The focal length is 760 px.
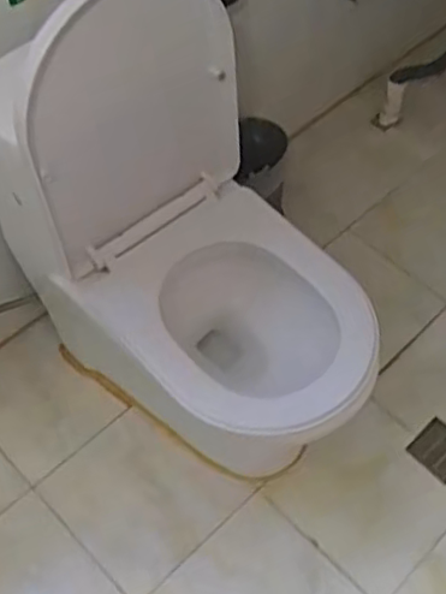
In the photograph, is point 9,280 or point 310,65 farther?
point 310,65

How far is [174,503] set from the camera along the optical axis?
1479mm

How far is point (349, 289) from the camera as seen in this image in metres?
1.353

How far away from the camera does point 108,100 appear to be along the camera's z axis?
1.156 meters

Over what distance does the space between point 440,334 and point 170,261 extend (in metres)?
0.721

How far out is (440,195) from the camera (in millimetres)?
2008

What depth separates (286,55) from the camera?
5.989ft

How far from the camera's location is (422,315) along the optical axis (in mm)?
1752

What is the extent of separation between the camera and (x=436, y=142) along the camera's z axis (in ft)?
6.862

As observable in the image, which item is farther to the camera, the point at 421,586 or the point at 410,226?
the point at 410,226

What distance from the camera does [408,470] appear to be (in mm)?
1538

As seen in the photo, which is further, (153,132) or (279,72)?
(279,72)

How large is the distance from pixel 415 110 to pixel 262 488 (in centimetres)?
119.8

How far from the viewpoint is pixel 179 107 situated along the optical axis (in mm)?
1225

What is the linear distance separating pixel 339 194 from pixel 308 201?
0.102 m

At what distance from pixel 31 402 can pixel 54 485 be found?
0.670ft

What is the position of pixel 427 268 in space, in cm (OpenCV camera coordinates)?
(50.3, -7.0, 184.3)

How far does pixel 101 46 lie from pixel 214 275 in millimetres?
472

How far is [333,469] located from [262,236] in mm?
517

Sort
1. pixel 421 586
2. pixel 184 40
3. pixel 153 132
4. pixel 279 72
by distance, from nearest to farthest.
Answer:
1. pixel 184 40
2. pixel 153 132
3. pixel 421 586
4. pixel 279 72

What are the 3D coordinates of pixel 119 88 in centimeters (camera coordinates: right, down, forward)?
(-15.5, -31.4, 114.4)

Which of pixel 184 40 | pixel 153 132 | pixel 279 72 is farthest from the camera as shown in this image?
pixel 279 72

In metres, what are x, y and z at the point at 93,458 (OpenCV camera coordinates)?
(-0.262, 0.327, 1.546)
